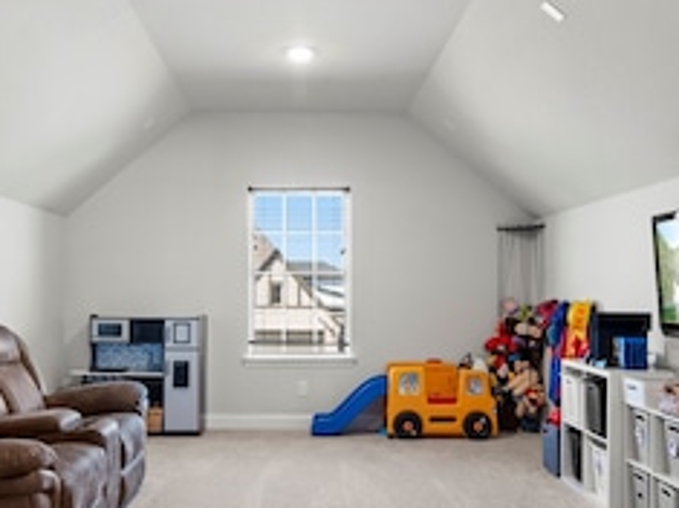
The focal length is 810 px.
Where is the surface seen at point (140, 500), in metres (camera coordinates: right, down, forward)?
(-1.18, 1.46, 4.65)

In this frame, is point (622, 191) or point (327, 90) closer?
point (622, 191)

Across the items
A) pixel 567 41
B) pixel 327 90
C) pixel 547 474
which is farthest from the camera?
pixel 327 90

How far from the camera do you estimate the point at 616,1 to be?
3654 mm

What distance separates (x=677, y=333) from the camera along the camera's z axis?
453 centimetres

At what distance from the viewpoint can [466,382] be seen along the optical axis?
22.5 feet

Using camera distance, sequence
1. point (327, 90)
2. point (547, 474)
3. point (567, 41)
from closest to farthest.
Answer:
1. point (567, 41)
2. point (547, 474)
3. point (327, 90)

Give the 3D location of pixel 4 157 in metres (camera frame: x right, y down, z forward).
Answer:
(-2.15, -0.61, 5.19)

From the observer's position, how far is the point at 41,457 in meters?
3.09

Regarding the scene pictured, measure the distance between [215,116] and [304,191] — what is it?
3.49 ft

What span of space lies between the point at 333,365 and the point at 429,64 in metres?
2.84

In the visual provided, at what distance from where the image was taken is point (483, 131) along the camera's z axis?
252 inches

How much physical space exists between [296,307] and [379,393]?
1193mm

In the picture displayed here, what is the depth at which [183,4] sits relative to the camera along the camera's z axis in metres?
4.67

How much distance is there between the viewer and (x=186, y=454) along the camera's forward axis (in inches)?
239

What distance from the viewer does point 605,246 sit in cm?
589

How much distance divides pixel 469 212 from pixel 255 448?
2.95m

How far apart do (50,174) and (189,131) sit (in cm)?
170

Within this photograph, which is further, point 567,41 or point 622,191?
point 622,191

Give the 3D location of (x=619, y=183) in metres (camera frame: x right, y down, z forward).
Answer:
(1.83, -0.45, 5.48)

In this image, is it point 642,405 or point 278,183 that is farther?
point 278,183

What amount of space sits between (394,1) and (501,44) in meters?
0.68

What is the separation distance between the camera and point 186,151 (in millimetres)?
7474
